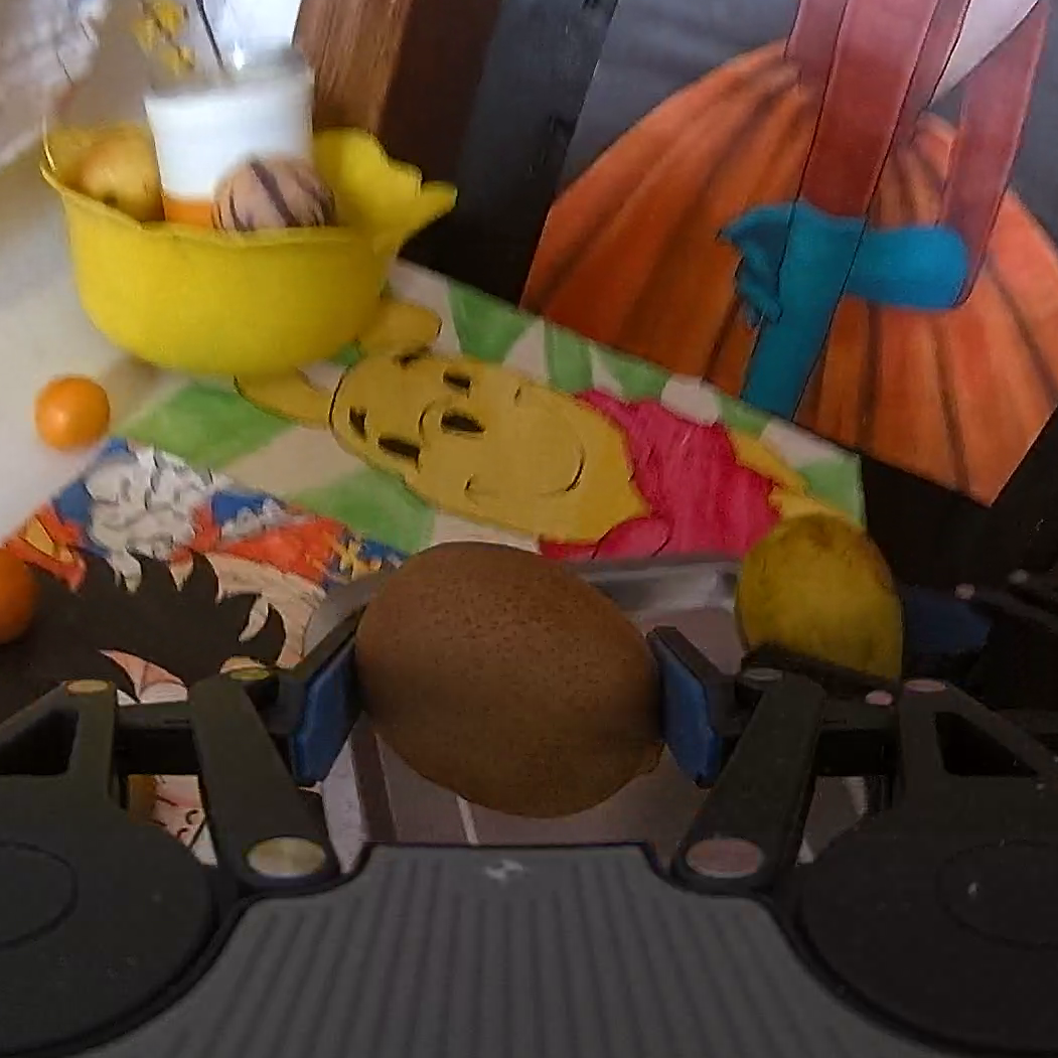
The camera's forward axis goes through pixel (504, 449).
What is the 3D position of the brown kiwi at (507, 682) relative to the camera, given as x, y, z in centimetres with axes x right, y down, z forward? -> [0.0, 3.6, 11.9]
